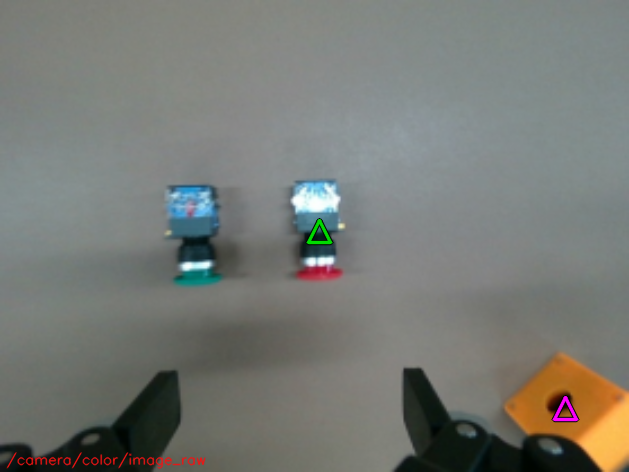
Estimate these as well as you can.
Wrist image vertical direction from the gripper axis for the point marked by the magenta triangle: down
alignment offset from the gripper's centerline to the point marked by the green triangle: 1 cm right, 5 cm up
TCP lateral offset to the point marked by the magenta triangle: 21 cm right
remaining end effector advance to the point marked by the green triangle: 14 cm
